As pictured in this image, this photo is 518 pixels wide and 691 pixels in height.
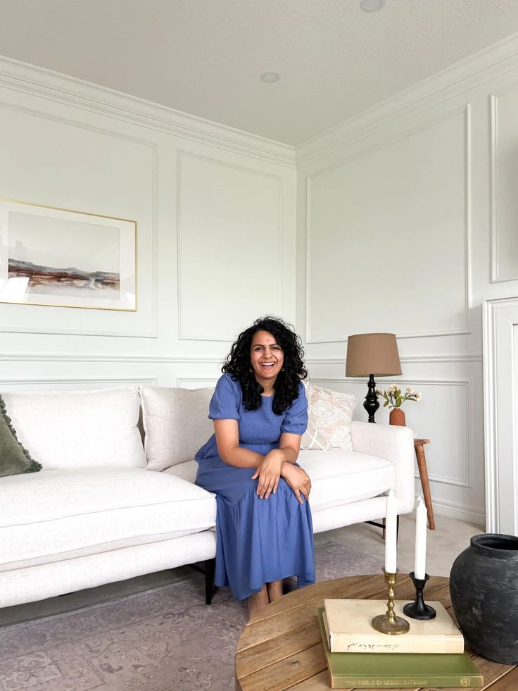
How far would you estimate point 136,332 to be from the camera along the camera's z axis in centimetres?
388

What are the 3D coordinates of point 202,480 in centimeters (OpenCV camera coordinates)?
(-24, 57, 229)

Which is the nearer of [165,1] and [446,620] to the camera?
[446,620]

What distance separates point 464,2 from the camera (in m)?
2.85

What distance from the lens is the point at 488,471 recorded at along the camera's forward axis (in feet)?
9.91

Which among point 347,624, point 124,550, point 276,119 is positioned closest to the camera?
point 347,624

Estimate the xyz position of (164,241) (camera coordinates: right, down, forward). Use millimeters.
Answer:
(-708, -779, 4051)

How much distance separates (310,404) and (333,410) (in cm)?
14

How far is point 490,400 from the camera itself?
3.05 meters

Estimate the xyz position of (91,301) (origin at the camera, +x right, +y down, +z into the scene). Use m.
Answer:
(-1.14, -0.30, 3.69)

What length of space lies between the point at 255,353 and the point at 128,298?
1.85 m

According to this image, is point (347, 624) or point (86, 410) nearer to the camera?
point (347, 624)

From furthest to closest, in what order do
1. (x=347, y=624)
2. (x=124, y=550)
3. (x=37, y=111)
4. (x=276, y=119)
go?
(x=276, y=119) → (x=37, y=111) → (x=124, y=550) → (x=347, y=624)

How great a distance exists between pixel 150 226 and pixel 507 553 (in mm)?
3451

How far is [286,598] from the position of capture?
137cm

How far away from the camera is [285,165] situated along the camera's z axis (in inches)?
187

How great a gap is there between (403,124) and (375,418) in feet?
6.87

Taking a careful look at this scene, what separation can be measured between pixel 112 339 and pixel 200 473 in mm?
1734

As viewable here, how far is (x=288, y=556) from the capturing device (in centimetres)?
201

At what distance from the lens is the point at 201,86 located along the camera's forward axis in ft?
12.2

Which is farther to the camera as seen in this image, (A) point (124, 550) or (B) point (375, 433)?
(B) point (375, 433)

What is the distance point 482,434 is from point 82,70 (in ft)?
11.1

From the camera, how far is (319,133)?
14.5ft
